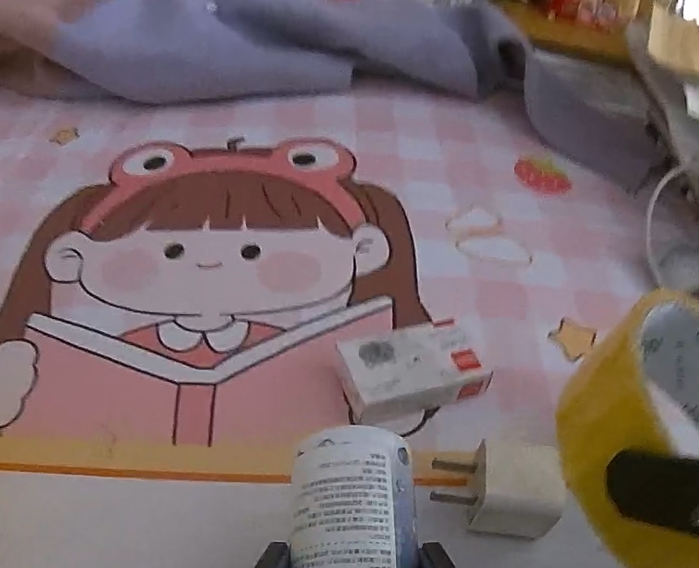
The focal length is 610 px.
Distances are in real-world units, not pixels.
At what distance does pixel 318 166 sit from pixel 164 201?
8.8 centimetres

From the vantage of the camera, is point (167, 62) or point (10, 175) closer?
point (10, 175)

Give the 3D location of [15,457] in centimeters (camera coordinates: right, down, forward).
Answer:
(-12.6, 5.9, 19.6)

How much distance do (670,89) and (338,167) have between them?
219 millimetres

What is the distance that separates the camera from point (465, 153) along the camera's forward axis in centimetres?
36.9

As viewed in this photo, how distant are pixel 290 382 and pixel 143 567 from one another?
0.298 feet

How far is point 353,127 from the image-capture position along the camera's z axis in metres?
0.377

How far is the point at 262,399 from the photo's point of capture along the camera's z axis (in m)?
0.225

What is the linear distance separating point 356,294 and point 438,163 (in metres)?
0.127

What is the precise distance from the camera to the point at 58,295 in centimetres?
25.6

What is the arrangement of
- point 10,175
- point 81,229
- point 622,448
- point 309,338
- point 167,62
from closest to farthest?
1. point 622,448
2. point 309,338
3. point 81,229
4. point 10,175
5. point 167,62

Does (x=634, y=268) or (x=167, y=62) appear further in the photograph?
(x=167, y=62)

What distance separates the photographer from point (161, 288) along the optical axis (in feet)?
0.863

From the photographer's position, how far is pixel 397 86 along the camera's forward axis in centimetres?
42.6

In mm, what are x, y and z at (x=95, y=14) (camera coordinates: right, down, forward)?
(-163, -184, 347)

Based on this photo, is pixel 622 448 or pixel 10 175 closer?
pixel 622 448

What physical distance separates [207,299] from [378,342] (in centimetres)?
8.0

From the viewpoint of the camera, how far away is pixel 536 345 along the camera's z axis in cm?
25.9

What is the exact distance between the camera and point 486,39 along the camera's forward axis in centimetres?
40.3

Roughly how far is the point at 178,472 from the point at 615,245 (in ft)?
0.851

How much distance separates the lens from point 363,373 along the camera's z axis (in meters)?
0.220

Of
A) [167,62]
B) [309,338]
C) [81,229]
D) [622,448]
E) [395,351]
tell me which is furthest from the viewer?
[167,62]

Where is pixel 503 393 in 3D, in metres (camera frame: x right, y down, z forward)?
(0.062, 0.043, 0.237)
